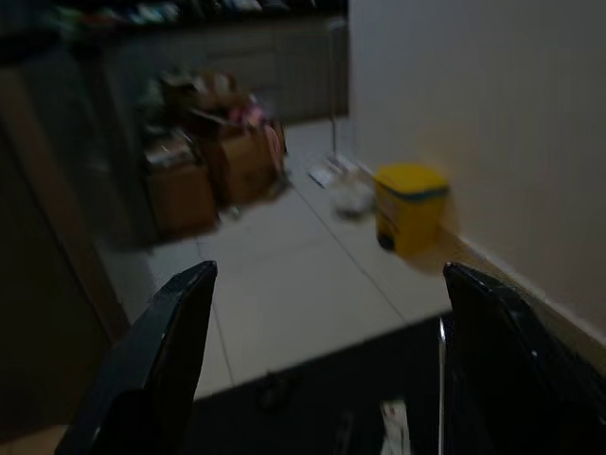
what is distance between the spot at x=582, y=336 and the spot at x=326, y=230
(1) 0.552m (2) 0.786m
(2)
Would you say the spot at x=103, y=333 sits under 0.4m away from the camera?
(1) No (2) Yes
(1)
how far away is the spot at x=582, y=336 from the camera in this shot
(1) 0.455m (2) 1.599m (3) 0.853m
(3)
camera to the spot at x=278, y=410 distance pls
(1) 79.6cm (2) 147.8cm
(1)
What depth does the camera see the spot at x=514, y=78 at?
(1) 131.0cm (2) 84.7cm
(2)
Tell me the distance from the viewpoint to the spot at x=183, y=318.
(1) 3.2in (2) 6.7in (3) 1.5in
(1)
